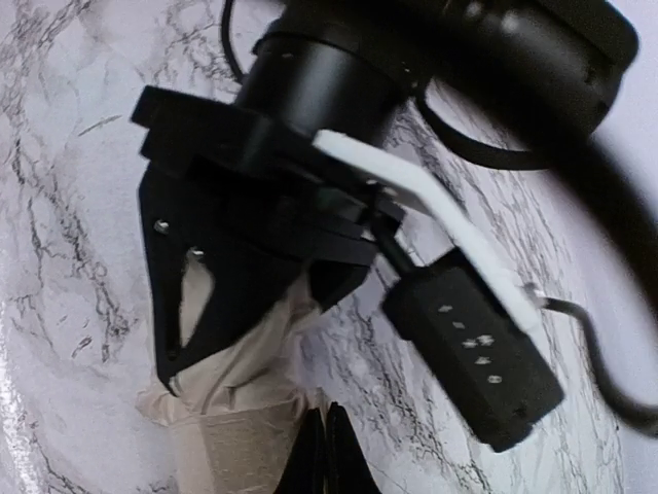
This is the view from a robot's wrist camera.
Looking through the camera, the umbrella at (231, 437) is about 0.100 meters away.
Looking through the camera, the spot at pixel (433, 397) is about 0.217 meters away.
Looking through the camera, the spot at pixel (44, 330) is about 0.121 meters away.
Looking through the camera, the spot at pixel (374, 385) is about 0.199 meters away.
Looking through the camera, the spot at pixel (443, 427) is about 0.212 meters away.
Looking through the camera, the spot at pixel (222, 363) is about 0.102 meters away.
